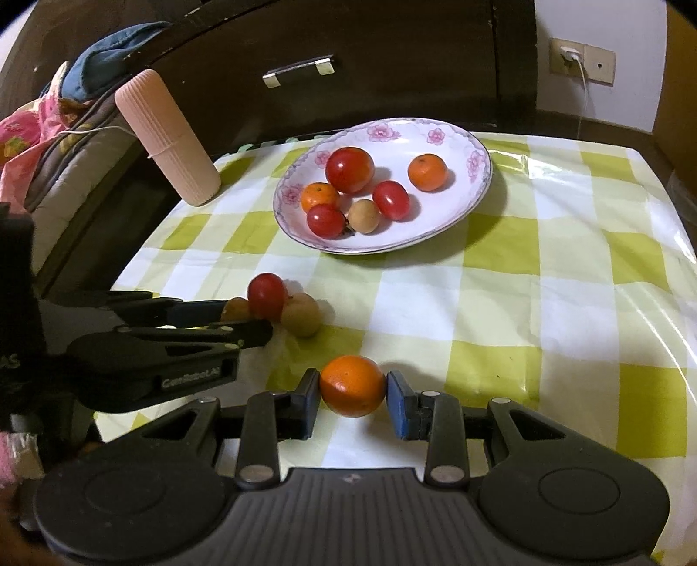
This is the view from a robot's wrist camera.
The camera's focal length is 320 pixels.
Point (126,317) is at a depth of 17.3 cm.
Point (437,445) sits 6.9 cm from the camera.
Given point (522,201) and point (234,69), the farther one from the lens is point (234,69).
Checking point (206,537) against point (361,179), the farther from the camera turns out to be point (361,179).
The direct distance between point (562,171) and point (361,179) works out to 18.2 cm.
The range from the camera to point (562,171) is 22.6 cm.
Going straight from point (206,537) to point (437,445) covers 5.3 cm.
